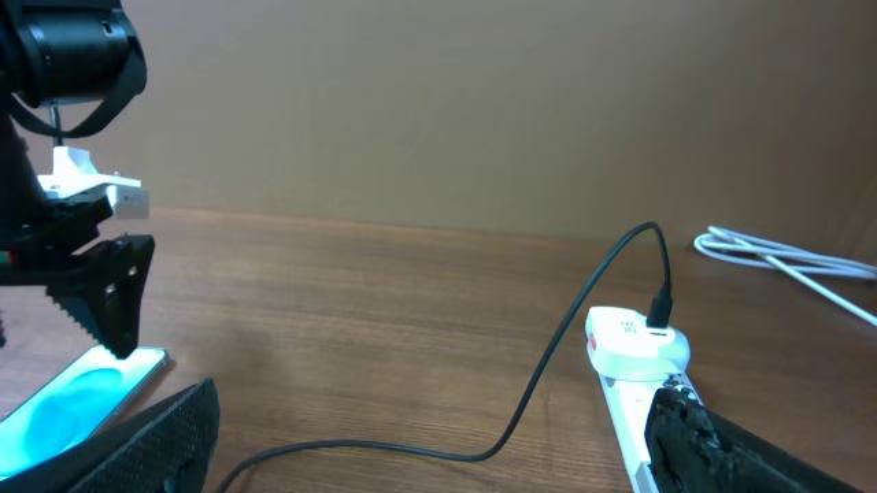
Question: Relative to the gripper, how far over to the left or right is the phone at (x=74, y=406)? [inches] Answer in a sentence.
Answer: The horizontal offset in the image from the tool tip to the phone at (x=74, y=406) is 10.0 inches to the left.

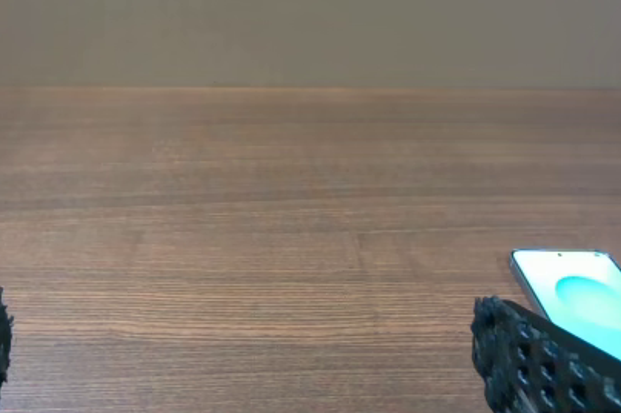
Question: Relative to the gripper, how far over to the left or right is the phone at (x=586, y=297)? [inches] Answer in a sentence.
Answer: The horizontal offset in the image from the tool tip to the phone at (x=586, y=297) is 8.5 inches to the right.

